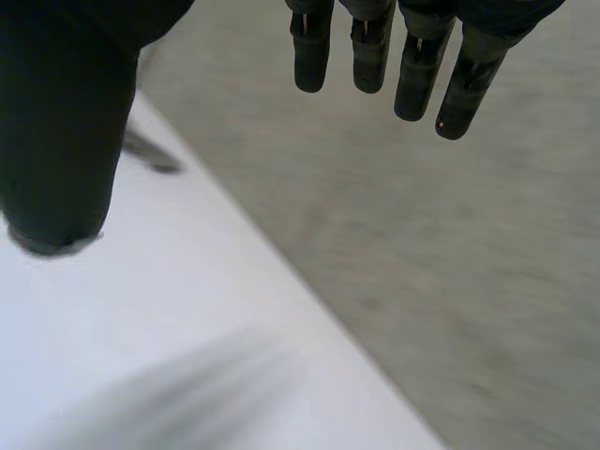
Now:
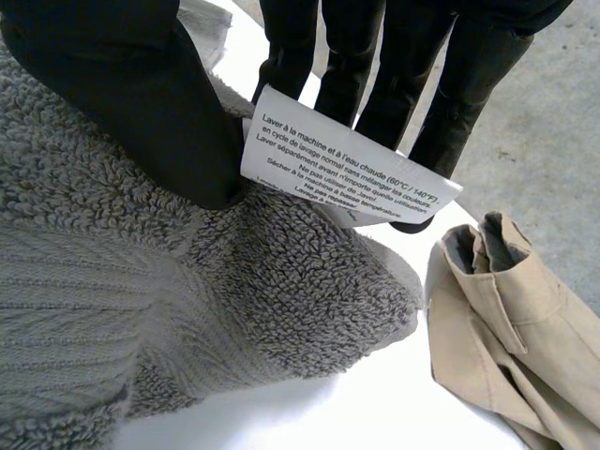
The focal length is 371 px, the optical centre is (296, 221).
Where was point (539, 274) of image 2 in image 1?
out of view
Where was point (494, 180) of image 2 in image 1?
[471, 415]
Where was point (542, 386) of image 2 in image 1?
out of view
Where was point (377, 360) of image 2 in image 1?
out of view
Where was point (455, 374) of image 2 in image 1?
out of view
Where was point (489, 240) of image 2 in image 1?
out of view
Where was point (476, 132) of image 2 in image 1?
[451, 361]
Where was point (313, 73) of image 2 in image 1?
[293, 271]
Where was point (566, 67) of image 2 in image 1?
[536, 314]
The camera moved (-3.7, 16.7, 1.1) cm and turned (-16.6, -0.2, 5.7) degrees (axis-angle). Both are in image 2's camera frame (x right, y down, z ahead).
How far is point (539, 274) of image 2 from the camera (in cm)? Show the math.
Match in image 1: out of view, so can't triangulate
Depth ≈ 23.8 cm
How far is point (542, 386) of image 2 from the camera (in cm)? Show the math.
Match in image 1: out of view, so can't triangulate
Depth ≈ 24.2 cm
